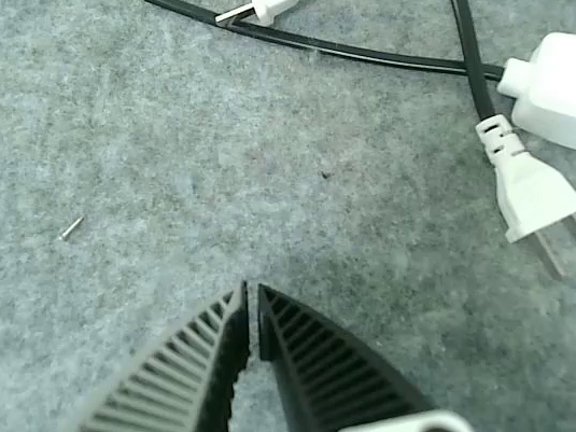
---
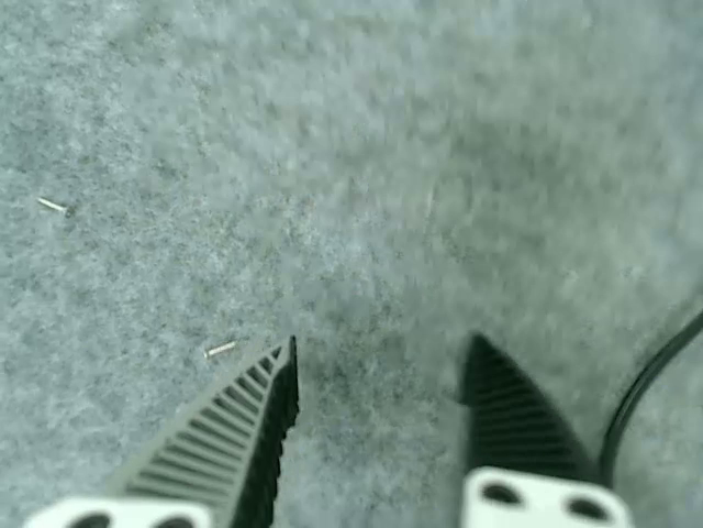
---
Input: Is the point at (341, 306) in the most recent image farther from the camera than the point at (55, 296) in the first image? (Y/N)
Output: N
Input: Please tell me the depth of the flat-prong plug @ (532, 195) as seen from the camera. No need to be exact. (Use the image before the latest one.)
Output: 0.14 m
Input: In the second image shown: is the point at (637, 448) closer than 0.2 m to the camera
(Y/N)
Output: Y
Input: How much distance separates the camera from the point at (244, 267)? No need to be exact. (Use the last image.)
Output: 0.12 m
